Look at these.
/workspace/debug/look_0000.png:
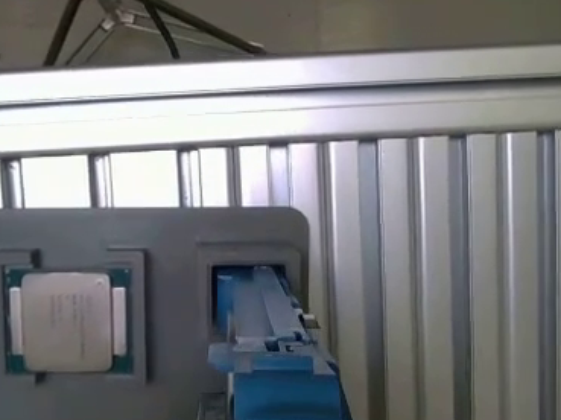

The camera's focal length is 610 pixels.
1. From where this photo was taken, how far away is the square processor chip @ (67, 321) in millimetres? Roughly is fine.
Its depth is about 242 mm.
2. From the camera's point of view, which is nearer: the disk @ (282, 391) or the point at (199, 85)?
It's the disk @ (282, 391).
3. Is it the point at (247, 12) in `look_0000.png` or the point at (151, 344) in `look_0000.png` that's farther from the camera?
I'd go with the point at (247, 12) in `look_0000.png`.
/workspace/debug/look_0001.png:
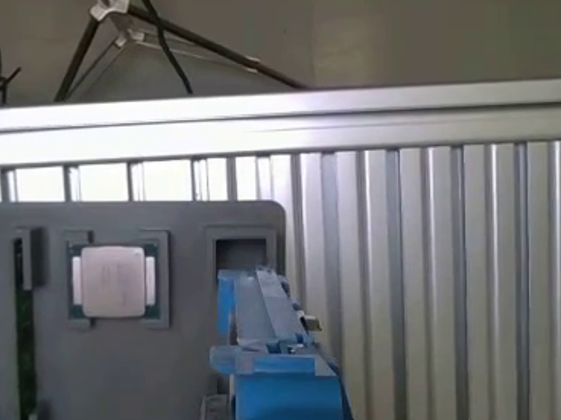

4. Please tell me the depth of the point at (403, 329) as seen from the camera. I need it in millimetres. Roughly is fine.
It's about 390 mm away.
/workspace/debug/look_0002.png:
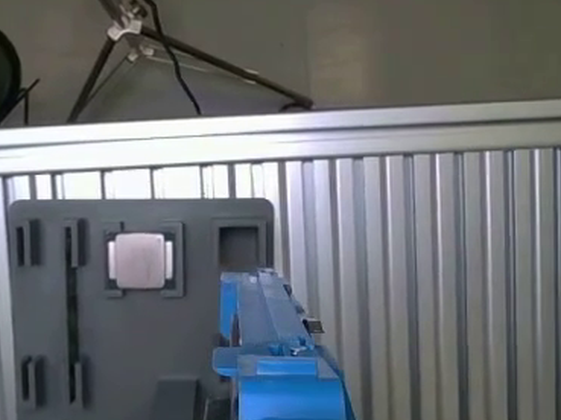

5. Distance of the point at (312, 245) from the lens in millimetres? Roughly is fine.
Close to 480 mm.
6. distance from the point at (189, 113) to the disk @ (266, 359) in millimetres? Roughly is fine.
Close to 1119 mm.
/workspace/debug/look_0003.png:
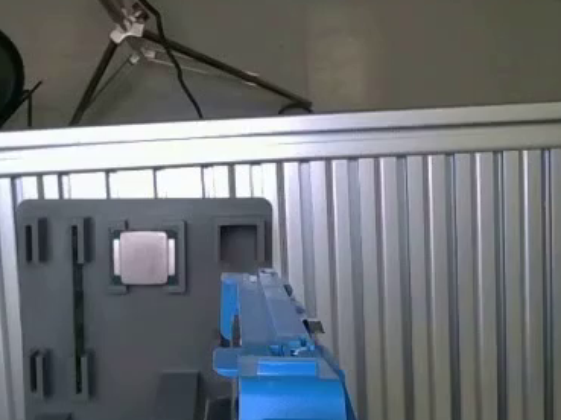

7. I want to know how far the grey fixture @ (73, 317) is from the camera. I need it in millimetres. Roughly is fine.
Its depth is about 464 mm.
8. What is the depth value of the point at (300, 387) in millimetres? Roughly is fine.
Around 111 mm.
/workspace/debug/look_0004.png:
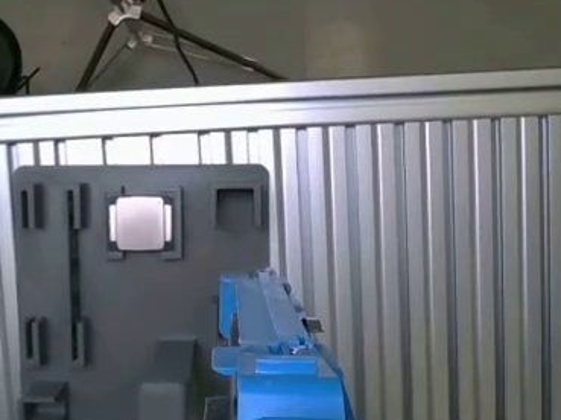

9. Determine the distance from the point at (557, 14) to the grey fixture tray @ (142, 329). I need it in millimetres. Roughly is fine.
Straight line: 1225 mm.
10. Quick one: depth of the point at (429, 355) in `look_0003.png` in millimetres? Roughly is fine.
Close to 514 mm.
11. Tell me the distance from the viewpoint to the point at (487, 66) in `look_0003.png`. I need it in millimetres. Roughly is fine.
1331 mm.
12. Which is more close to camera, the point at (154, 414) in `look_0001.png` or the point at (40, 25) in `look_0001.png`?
the point at (154, 414) in `look_0001.png`
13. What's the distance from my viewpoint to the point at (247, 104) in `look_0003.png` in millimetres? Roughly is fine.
Close to 1235 mm.
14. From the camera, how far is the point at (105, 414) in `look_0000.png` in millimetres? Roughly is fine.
The camera is 251 mm from the point at (105, 414) in `look_0000.png`.
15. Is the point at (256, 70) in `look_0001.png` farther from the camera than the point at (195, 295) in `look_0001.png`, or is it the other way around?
It's the point at (256, 70) in `look_0001.png`.
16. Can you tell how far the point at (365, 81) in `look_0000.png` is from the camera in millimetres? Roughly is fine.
I'd say 273 mm.
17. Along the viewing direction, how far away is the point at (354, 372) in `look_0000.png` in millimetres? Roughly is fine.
278 mm, roughly.
